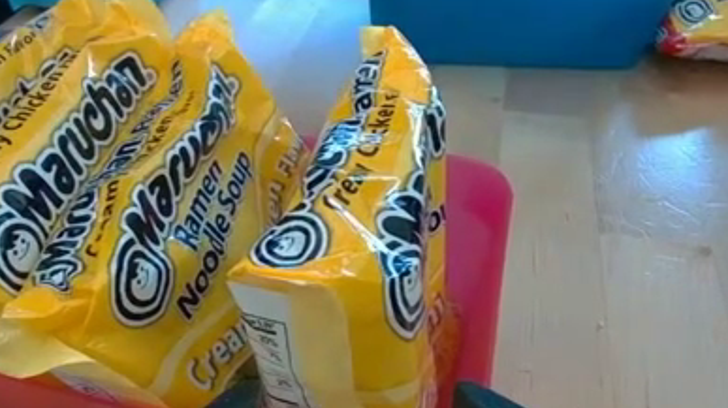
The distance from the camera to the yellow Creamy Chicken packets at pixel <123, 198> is fifteen centimetres.
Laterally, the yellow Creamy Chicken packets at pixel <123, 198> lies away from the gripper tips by five centimetres left.
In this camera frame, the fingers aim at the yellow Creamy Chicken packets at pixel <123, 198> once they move up.
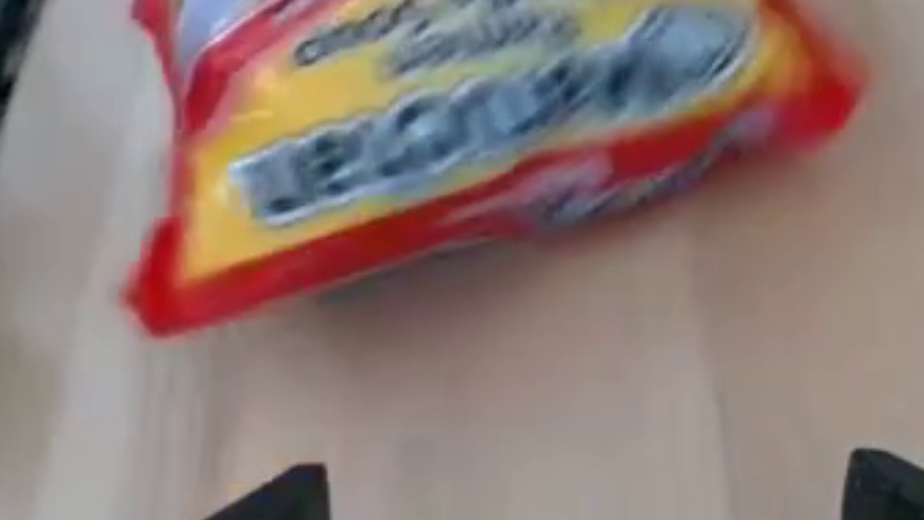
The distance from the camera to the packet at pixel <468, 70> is sixteen centimetres.
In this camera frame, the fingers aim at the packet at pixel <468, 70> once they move up.
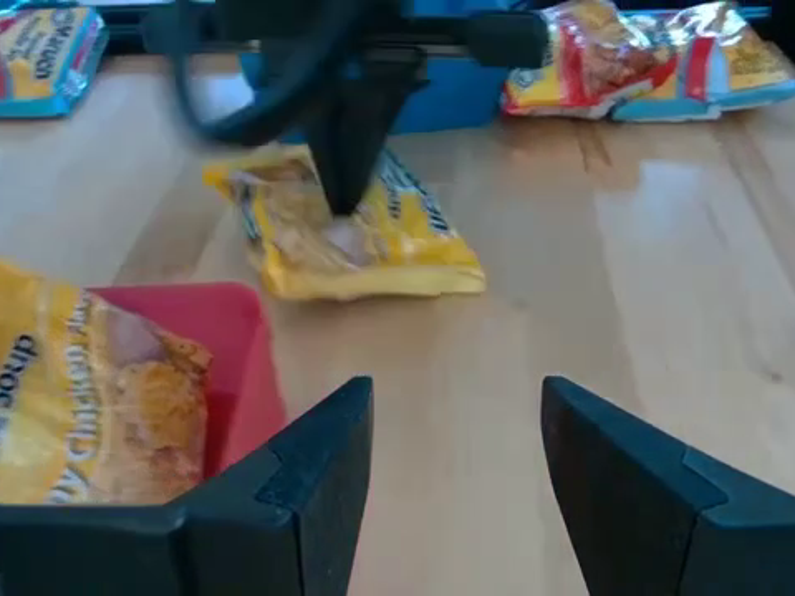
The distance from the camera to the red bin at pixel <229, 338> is twenty-three centimetres.
